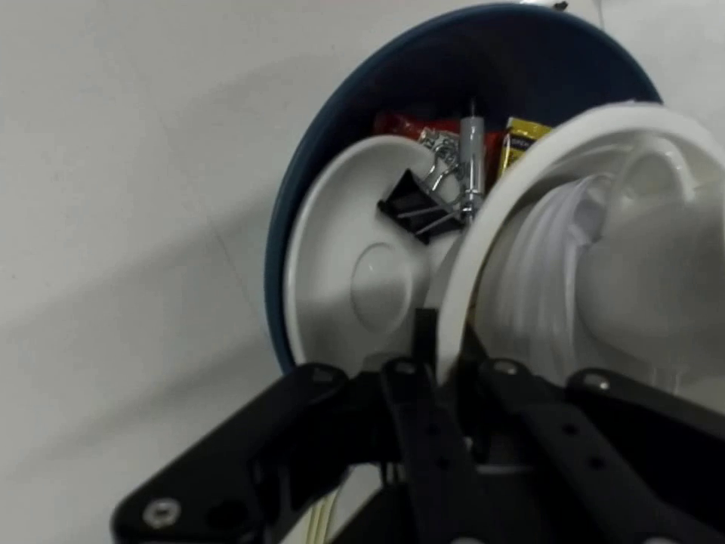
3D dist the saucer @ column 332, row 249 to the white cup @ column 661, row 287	11.5 centimetres.
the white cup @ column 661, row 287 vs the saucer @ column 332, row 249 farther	The saucer.
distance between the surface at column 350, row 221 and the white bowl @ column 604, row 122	10.1 centimetres.
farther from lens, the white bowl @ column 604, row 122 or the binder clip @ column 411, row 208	The binder clip.
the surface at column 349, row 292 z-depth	22.7 centimetres.
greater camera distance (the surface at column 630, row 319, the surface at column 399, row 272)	The surface at column 399, row 272.
